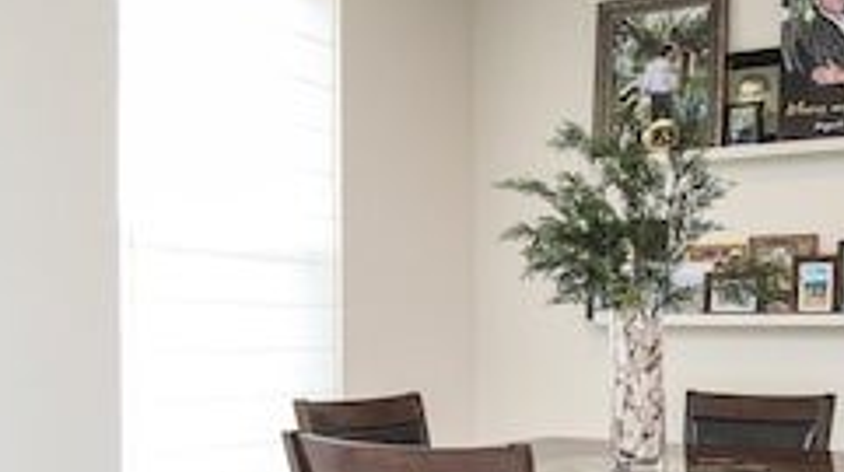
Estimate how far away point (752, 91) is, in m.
4.023
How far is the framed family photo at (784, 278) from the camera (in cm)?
395.9
